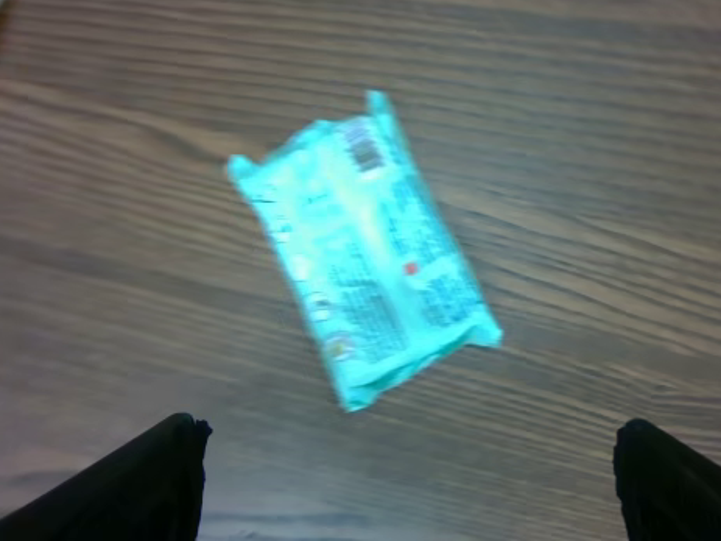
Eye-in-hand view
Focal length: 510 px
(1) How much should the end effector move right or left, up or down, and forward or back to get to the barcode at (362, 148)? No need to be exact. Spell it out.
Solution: Left three centimetres, up two centimetres and forward fifteen centimetres
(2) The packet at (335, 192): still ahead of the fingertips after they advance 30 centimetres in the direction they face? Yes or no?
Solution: No
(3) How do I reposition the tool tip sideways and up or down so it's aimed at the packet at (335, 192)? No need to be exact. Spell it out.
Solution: Left four centimetres and up zero centimetres
